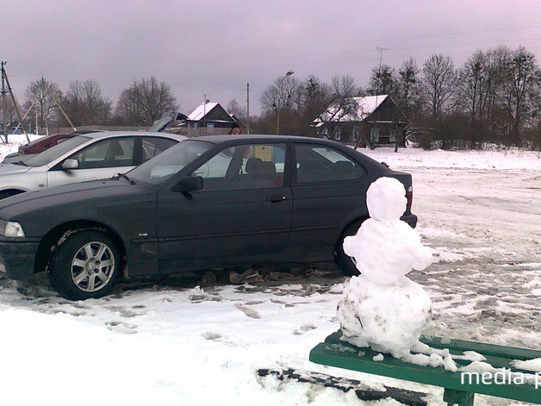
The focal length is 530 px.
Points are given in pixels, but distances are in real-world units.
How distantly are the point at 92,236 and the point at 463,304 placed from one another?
3.78 metres

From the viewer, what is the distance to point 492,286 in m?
6.04

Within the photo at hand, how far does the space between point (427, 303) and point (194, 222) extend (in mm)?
3133

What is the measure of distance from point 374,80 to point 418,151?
17.9 metres

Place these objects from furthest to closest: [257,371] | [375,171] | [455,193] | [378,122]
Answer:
[378,122], [455,193], [375,171], [257,371]

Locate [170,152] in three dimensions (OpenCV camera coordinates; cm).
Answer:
(-123, -62, 651)

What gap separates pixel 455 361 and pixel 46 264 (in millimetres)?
4108

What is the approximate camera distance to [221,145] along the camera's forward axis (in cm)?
601

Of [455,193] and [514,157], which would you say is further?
[514,157]

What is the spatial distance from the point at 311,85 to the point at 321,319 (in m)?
73.0

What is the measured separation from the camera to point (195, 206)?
554cm

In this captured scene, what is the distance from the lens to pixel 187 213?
5.51 metres

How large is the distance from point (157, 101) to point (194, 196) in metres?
77.4

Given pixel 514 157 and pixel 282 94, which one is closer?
pixel 514 157

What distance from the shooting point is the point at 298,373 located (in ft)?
11.6

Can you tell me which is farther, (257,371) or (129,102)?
(129,102)

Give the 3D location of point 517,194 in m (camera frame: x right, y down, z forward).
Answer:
(7.53, -0.26, 16.00)

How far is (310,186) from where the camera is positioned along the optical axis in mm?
6101

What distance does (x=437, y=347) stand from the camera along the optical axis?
2978mm

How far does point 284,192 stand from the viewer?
594 centimetres

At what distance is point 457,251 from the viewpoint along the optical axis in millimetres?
7884

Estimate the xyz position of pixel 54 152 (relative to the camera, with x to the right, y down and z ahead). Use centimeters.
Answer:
(-347, -82, 859)

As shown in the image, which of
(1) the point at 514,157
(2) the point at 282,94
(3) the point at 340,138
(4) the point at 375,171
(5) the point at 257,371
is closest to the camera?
(5) the point at 257,371
